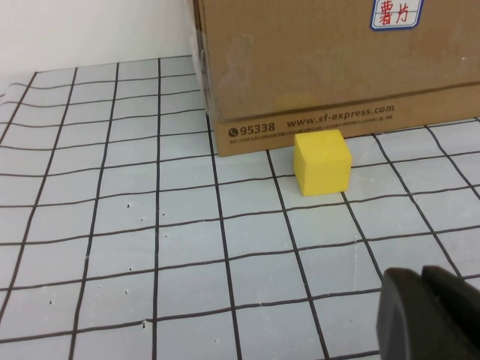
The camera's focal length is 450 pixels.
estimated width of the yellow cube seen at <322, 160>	5.1 cm.
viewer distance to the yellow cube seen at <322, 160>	34.7 cm.
